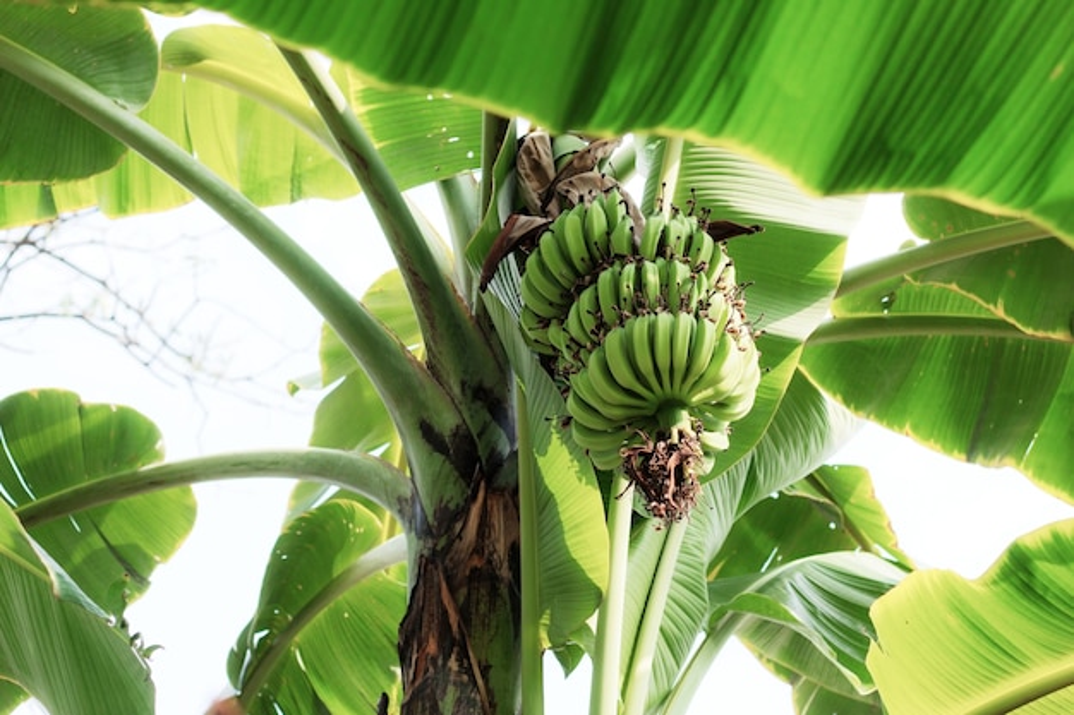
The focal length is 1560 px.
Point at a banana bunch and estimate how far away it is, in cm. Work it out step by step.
Position in the image: (644, 343)
Edges: (596, 196), (692, 504)
Size in pixels = √((692 - 596)² + (504 - 196)²) = 323 px
Actual size ≈ 50.8 cm
Depth = focal length × actual size / size in pixels = 1560 × 50.8 / 323 = 245.3 cm
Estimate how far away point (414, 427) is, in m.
2.787
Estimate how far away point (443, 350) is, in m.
2.838
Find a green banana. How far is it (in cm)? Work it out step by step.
Position in the image: (661, 348)
Edges: (661, 312), (664, 396)
Size in pixels = √((664 - 661)² + (396 - 312)²) = 84 px
Actual size ≈ 12.7 cm
Depth = focal length × actual size / size in pixels = 1560 × 12.7 / 84 = 235.9 cm
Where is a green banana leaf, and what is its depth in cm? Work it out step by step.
Position in the image: (553, 458)
Edges: (512, 129), (573, 664)
Size in pixels = √((573 - 512)² + (664 - 129)²) = 538 px
Actual size ≈ 93.8 cm
Depth = focal length × actual size / size in pixels = 1560 × 93.8 / 538 = 272.0 cm
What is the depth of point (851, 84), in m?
1.903
